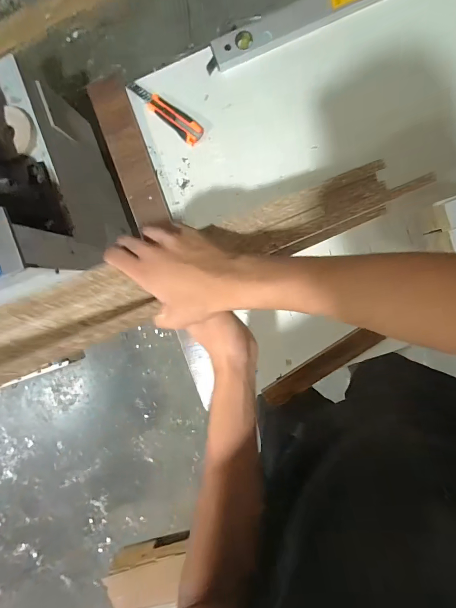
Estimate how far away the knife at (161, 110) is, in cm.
66.3
